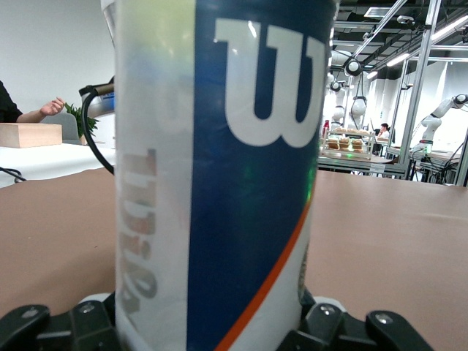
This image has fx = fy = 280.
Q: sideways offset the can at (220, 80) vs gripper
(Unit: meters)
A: Right: 0.007 m.
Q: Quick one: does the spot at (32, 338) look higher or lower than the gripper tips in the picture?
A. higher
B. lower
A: B.
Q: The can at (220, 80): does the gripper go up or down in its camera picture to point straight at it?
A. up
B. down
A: A.
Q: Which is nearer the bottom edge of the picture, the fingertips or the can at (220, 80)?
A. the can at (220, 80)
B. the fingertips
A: B.
